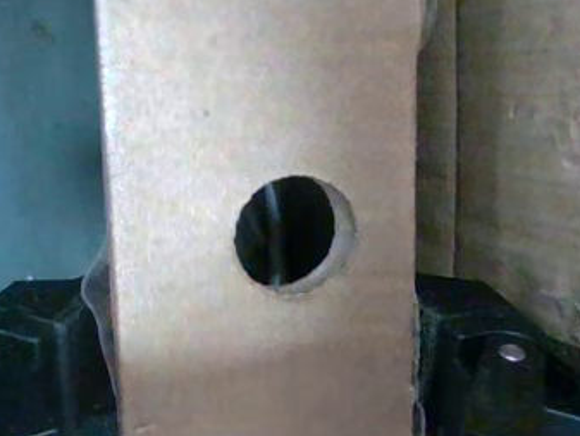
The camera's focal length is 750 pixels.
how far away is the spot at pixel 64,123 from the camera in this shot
23.0 cm.
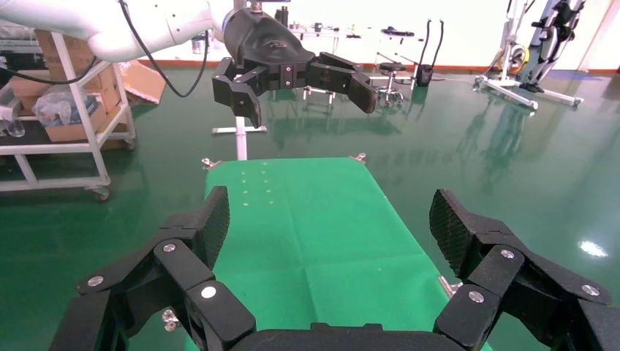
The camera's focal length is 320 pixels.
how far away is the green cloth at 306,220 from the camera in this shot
96.4 cm.
